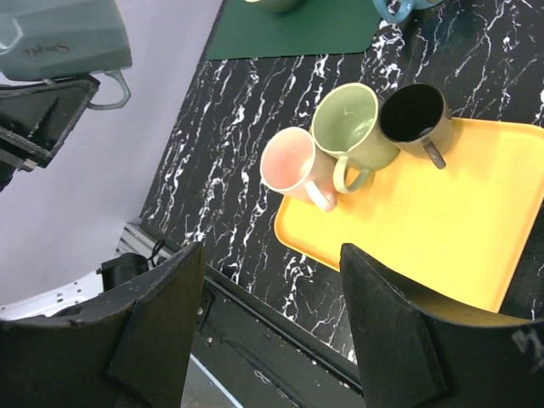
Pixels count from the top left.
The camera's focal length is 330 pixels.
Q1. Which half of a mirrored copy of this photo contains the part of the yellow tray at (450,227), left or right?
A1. Left

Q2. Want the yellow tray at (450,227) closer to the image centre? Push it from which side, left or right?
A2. Right

